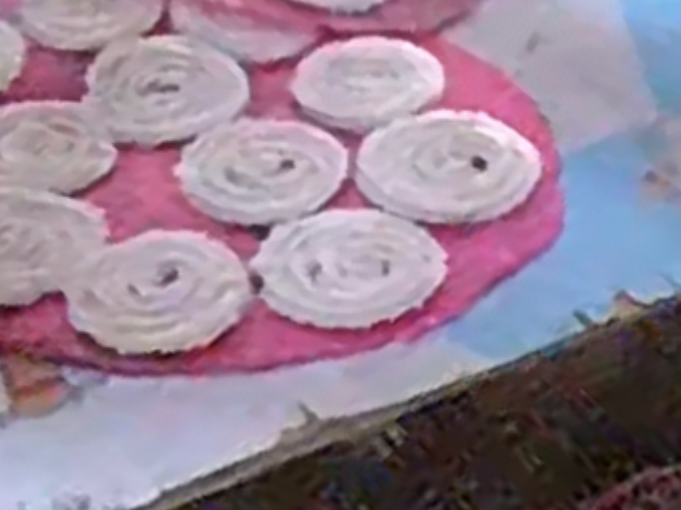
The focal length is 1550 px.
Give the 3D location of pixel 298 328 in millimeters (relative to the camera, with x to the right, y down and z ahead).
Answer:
(-18, 31, 650)

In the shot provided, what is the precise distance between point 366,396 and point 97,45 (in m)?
0.279

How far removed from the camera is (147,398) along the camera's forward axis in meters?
0.608

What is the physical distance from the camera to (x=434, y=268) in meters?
0.675

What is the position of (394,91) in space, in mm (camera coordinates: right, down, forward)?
(28, -84, 790)

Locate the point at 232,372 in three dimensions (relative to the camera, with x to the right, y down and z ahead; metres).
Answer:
(-0.044, 0.048, 0.628)

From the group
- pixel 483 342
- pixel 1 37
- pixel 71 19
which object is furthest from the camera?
pixel 71 19

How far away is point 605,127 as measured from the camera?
76.5 centimetres

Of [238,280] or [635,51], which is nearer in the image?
[238,280]

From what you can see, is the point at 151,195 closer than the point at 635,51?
Yes

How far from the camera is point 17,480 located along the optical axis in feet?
1.900

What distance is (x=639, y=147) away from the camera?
752 millimetres

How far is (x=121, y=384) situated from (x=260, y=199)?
0.134m

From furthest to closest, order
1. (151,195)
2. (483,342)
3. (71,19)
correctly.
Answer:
(71,19)
(151,195)
(483,342)

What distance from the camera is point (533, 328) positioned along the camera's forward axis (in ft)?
2.097

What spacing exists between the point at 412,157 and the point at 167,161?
117 mm

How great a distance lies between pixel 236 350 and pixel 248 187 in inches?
4.18

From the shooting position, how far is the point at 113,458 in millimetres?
581

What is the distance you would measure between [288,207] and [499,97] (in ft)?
0.475

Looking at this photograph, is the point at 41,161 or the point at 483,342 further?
the point at 41,161

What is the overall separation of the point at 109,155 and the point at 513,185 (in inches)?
7.56

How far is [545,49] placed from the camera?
828mm

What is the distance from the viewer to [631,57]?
2.678ft
